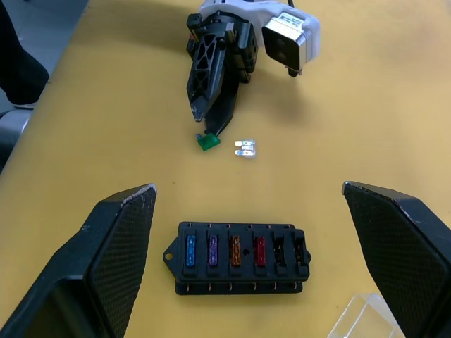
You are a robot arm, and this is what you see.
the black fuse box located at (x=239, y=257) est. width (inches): 1.9
